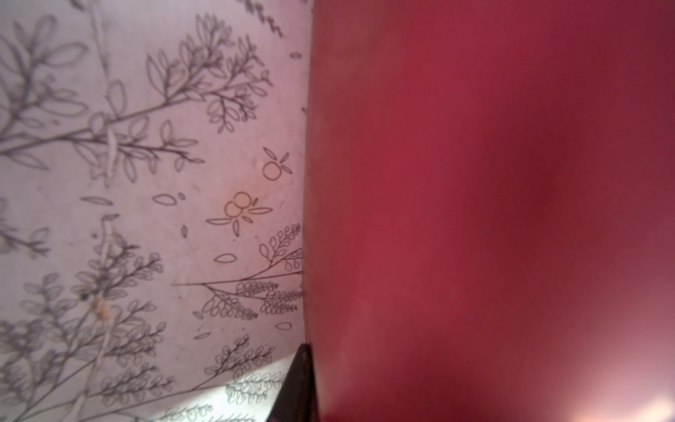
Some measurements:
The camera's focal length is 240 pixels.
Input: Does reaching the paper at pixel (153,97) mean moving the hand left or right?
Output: Left.
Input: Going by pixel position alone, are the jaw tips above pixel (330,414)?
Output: Yes.
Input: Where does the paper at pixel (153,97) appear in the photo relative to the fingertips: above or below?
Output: Above.
